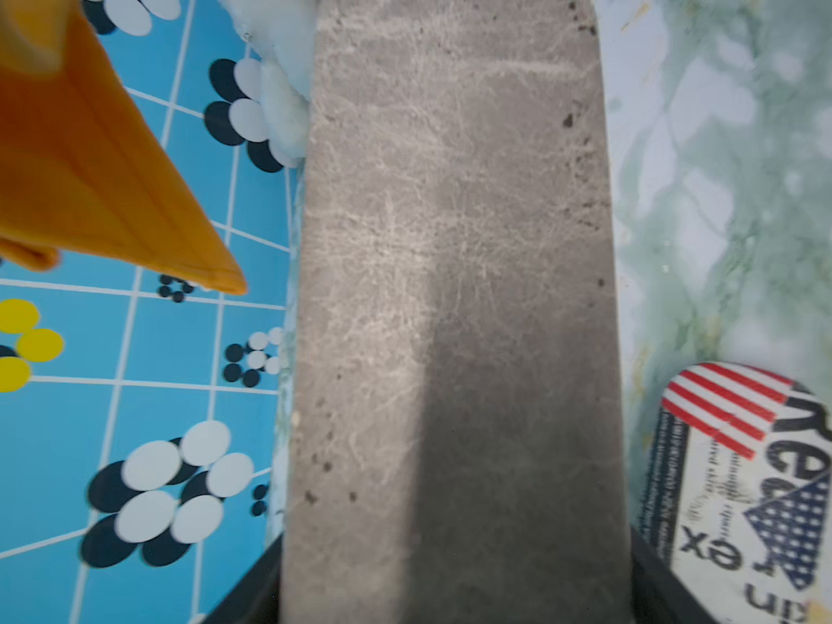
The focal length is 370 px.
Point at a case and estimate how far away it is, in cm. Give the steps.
Location: (451, 286)
Endpoints: (297, 328), (616, 328)
Apparent span = 616 - 297 = 319 px
True span ~ 6.3 cm
Distance = focal length * true span / apparent span = 370 * 6.3 / 319 = 7.3 cm
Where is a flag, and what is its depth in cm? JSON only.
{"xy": [736, 500], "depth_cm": 14.8}
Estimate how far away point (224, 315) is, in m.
0.529
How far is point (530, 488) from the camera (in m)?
0.071
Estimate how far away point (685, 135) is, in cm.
20.0
